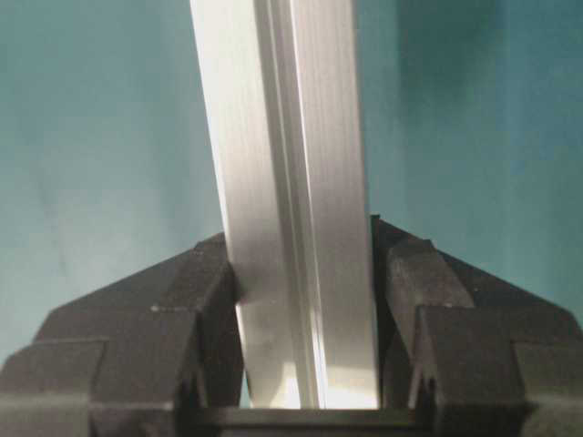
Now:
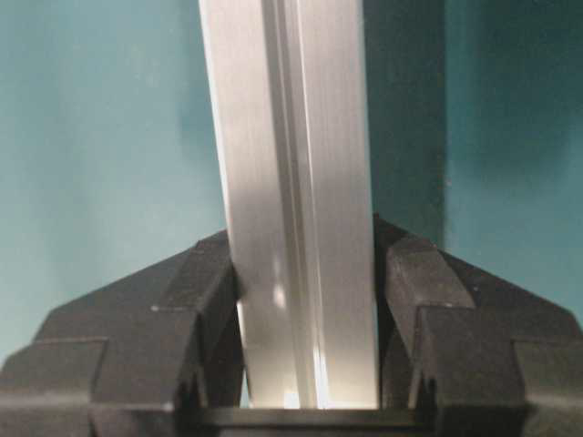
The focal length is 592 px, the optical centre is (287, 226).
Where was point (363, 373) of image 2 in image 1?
moved
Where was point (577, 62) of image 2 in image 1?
[452, 15]
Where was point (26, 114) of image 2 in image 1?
[136, 55]
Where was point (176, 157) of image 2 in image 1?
hidden
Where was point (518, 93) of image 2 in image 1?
[420, 34]
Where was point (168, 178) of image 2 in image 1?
hidden
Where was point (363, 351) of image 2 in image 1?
moved
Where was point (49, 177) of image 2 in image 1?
[148, 94]
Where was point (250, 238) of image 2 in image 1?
moved
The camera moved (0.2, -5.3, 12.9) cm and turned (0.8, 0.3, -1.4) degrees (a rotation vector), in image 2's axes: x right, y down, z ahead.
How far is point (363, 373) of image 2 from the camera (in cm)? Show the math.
In image 1: it moved, so can't triangulate
Depth ≈ 12.7 cm
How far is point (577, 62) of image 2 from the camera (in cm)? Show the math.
In image 1: (452, 15)
Lens distortion: small
With the camera's turn undone = (452, 15) rotated by (-0.8, -0.3, 1.4) degrees = (453, 29)
Disparity in x = 453 − 577 = -124 px
Pixels from centre = 453 − 287 = 166 px
Depth = (focal length × move right − pixels from centre × move ahead) ÷ disparity = (592 × 0.2 − 166 × 12.9) ÷ (-124) = (118.4 − 2141.4) ÷ (-124) = -2023 ÷ (-124) = 16.3 cm
